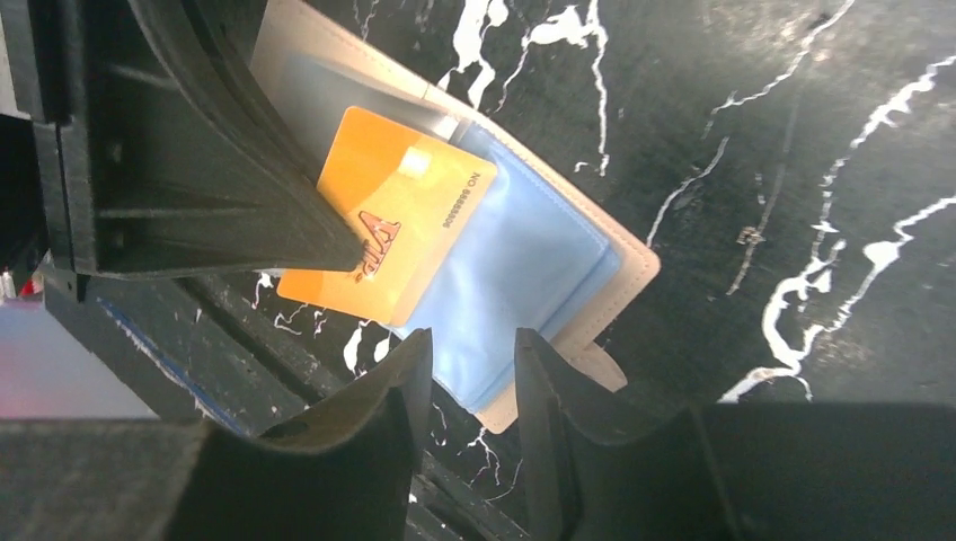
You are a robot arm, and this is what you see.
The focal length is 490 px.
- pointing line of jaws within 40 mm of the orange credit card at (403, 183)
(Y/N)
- Y
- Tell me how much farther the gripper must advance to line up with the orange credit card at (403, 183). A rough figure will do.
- 5 cm
